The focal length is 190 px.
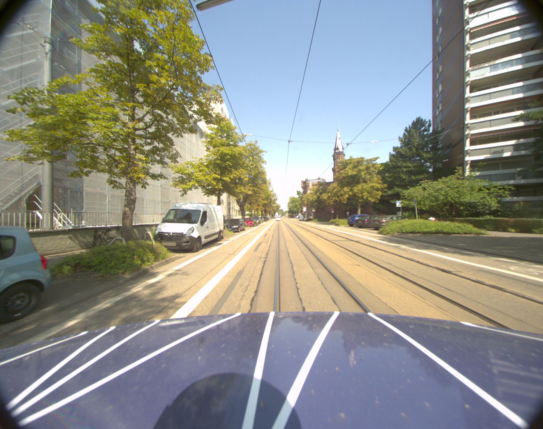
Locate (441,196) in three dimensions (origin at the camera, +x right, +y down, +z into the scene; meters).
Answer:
(16.49, -1.96, 18.65)

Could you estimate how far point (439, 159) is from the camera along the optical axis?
77.9ft

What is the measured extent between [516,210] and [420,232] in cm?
1132

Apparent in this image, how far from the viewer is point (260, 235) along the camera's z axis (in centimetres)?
1599

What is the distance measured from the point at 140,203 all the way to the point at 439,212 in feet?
115

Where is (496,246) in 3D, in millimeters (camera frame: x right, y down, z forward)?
(11566, 1553, 9833)

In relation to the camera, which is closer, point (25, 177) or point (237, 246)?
point (237, 246)

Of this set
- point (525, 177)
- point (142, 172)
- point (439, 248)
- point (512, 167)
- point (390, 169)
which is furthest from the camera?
point (390, 169)

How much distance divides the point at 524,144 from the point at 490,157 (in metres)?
2.42

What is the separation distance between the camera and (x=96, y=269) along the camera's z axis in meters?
5.33

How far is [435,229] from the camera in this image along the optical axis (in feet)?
44.6

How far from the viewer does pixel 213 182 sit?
1449 centimetres

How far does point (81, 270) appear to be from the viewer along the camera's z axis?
533 centimetres

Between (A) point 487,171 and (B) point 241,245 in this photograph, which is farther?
(A) point 487,171

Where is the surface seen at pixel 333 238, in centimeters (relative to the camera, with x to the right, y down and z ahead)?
(470, 172, 1476)

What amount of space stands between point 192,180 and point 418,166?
1068 inches

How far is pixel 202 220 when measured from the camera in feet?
32.5

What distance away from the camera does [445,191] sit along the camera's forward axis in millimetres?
19027

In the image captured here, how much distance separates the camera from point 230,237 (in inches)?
620

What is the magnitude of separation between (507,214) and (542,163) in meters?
4.59

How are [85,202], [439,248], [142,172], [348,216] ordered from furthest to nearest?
[348,216]
[85,202]
[439,248]
[142,172]

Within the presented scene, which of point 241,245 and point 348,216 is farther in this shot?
point 348,216

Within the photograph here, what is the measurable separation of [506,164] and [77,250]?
35.9m
